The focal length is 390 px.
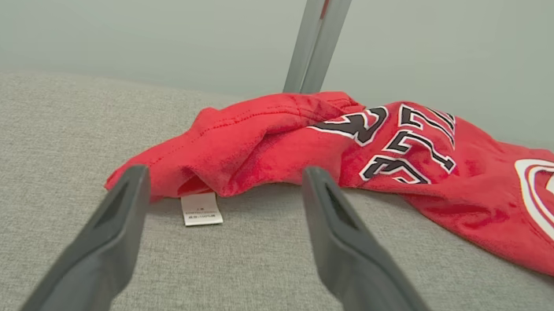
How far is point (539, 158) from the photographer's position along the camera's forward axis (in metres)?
0.415

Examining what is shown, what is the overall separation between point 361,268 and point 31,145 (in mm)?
290

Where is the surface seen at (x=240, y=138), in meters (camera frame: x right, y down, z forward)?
(-0.023, -0.011, 0.243)

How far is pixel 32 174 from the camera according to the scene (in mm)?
250

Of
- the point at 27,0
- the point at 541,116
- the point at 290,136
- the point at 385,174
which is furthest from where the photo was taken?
the point at 541,116

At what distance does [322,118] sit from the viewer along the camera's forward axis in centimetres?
30.5

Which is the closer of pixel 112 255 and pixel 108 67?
pixel 112 255

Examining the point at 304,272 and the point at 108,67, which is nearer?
the point at 304,272

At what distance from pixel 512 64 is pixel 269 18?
0.493m

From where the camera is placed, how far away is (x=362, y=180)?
315 millimetres

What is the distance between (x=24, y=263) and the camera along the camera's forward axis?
7.64 inches

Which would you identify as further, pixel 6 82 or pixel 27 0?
pixel 27 0

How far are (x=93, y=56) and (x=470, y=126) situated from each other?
62.5 centimetres

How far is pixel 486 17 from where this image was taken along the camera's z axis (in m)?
0.762

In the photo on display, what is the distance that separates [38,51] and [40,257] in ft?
2.029

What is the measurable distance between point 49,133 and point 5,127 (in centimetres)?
3.9

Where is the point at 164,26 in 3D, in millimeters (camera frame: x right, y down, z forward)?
(-203, -237, 678)

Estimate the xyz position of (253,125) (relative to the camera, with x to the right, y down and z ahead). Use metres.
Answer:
(-0.015, -0.020, 0.251)

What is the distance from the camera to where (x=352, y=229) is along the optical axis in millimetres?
85

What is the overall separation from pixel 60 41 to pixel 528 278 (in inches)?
29.42

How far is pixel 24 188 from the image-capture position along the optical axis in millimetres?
237

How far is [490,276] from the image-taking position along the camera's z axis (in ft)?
0.934

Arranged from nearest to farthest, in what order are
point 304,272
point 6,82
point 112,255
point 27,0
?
point 112,255
point 304,272
point 6,82
point 27,0
